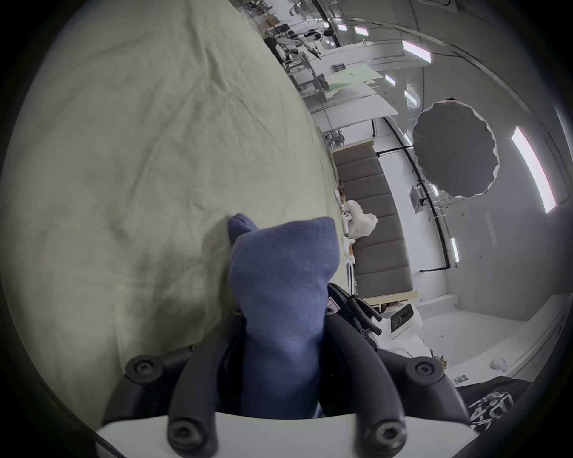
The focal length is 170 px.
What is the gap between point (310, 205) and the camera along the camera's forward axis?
36.0 centimetres

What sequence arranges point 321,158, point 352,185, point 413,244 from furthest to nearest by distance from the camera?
point 413,244, point 352,185, point 321,158

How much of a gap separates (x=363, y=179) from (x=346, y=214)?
15.16 inches

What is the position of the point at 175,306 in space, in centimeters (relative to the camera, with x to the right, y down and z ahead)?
(-6.1, 4.2, 7.3)

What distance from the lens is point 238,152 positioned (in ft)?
0.515

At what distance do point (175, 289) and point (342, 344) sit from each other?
0.294 feet

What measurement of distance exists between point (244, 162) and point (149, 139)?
0.339ft

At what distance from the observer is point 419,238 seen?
4.491 metres

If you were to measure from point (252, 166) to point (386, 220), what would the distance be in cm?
98.7

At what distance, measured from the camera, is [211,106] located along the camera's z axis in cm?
12.6

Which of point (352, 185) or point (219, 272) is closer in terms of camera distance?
point (219, 272)

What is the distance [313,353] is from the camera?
68 millimetres

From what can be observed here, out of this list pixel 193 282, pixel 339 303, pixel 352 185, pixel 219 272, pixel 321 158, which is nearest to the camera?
pixel 193 282

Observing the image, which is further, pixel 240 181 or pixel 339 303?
pixel 339 303

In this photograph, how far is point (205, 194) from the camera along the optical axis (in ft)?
0.365

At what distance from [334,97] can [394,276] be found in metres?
3.782

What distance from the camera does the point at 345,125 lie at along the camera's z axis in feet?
7.840

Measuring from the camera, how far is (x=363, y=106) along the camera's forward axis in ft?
7.754

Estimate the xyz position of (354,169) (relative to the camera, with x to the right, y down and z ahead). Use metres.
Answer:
(0.486, -0.433, 1.116)

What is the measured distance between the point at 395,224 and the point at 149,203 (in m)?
1.100

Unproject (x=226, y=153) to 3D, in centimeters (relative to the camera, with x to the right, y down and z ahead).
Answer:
(-5.5, -7.0, 14.0)

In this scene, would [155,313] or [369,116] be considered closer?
[155,313]

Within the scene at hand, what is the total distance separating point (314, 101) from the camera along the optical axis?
10.294 ft
